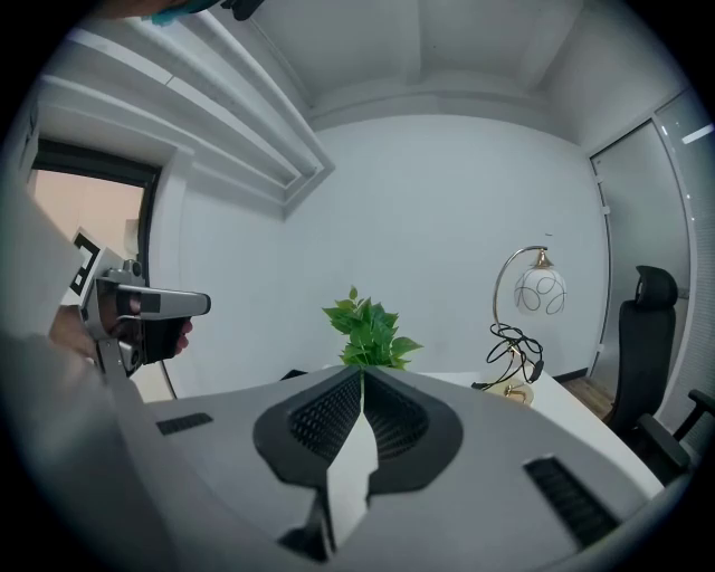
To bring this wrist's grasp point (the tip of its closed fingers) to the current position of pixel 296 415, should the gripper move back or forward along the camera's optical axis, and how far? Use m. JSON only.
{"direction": "back", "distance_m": 0.056}

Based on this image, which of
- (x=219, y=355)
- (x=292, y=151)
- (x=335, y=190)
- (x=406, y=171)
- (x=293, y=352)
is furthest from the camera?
(x=293, y=352)

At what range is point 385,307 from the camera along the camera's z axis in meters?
1.29

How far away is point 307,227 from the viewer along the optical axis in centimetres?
141.0

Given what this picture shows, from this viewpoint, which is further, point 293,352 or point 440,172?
point 293,352

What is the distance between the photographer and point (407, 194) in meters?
1.19

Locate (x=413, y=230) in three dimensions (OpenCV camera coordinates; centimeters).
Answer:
(40.3, -40.3, 120.0)

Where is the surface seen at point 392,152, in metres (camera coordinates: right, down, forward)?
(0.272, -1.100, 1.187)

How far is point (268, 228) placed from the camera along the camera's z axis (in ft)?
4.29

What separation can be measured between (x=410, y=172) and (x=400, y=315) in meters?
1.13

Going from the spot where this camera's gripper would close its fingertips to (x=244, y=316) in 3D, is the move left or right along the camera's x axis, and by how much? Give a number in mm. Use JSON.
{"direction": "left", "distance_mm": 850}

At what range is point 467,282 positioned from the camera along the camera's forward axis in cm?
112.9

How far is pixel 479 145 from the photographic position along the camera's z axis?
100.2cm

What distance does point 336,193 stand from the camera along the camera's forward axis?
132.4cm

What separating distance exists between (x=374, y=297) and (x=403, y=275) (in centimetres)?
28.1

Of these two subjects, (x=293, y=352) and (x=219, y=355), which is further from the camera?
(x=293, y=352)

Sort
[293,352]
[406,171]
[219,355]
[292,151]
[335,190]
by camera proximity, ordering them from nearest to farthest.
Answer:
[219,355]
[292,151]
[406,171]
[335,190]
[293,352]

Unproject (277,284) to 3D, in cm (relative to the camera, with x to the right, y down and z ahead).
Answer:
(-74.3, -0.2, 143.9)

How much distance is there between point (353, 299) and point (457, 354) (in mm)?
1170

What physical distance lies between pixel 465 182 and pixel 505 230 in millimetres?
483

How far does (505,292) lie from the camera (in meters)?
1.06

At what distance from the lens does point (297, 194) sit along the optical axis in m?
1.42

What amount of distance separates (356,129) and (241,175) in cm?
109.1

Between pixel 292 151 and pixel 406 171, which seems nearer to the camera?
pixel 292 151

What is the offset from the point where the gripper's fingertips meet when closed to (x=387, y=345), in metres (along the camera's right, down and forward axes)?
(0.078, 0.107, 0.318)

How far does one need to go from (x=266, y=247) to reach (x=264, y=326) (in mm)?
667

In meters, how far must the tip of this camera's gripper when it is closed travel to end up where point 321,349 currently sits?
1.51
